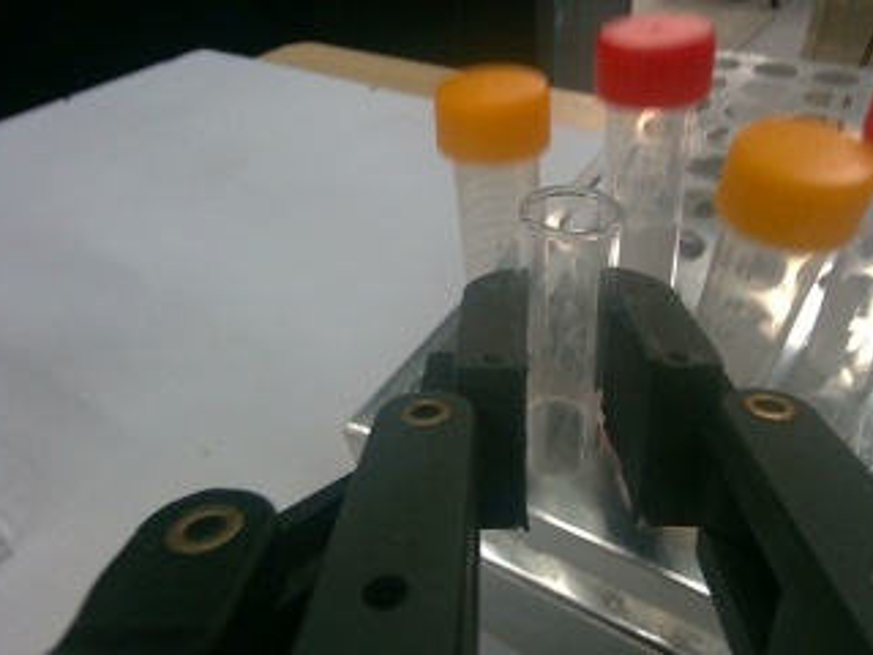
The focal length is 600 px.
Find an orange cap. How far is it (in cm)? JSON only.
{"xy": [489, 102], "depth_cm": 10.0}
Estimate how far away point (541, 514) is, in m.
0.106
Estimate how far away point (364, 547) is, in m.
0.053
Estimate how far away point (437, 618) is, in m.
0.046
